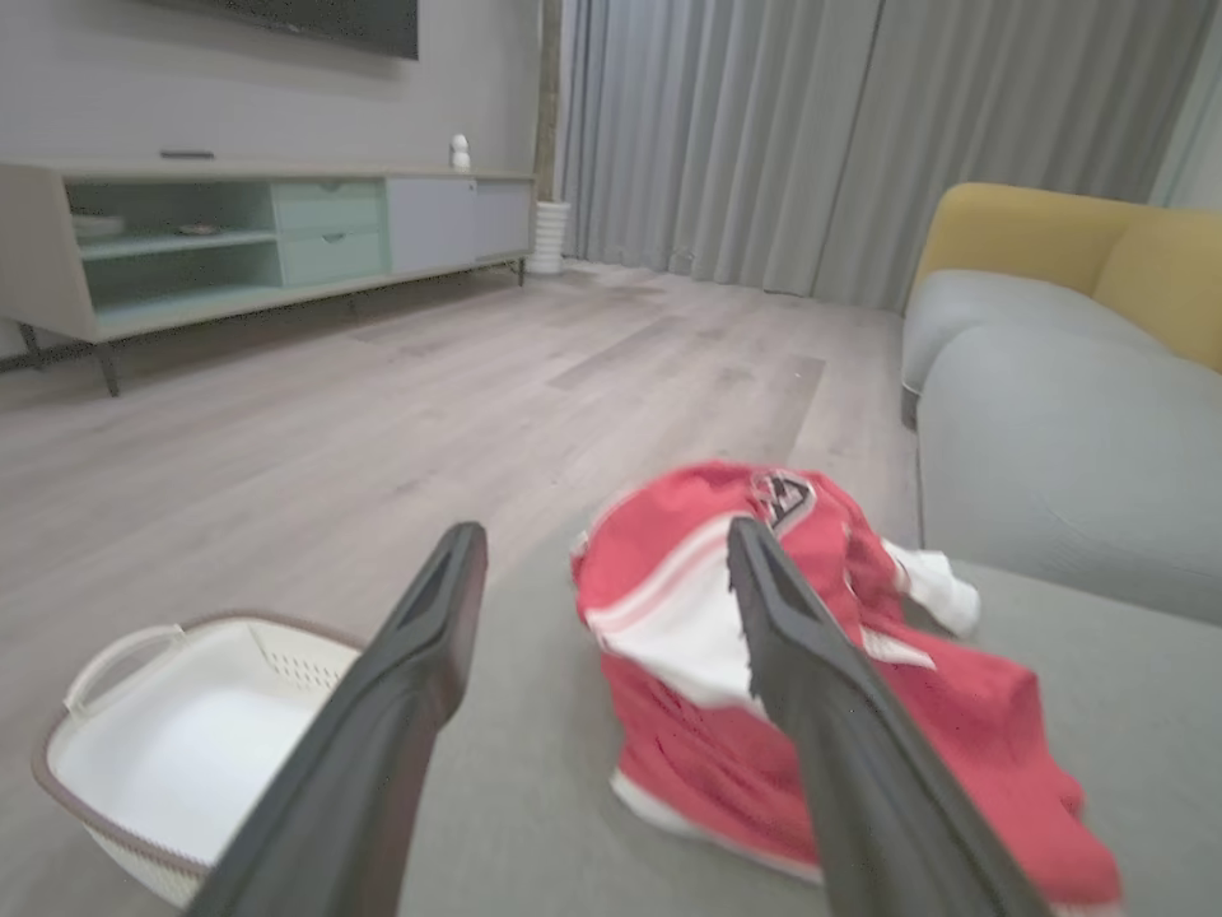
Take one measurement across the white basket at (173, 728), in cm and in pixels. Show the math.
Actual span ≈ 25.0 cm
Endpoints: (97, 840), (253, 613)
Span in pixels = √((253 - 97)² + (840 - 613)²) = 275 px
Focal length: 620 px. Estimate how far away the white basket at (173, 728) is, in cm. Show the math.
Distance = focal length · actual span / span in pixels = 620 · 25.0 / 275 = 56.4 cm
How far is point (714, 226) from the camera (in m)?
3.75
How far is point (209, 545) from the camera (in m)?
1.01
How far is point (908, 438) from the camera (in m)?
1.74
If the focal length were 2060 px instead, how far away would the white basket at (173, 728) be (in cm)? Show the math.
Distance = focal length · actual span / span in pixels = 2060 · 25.0 / 275 = 187.3 cm
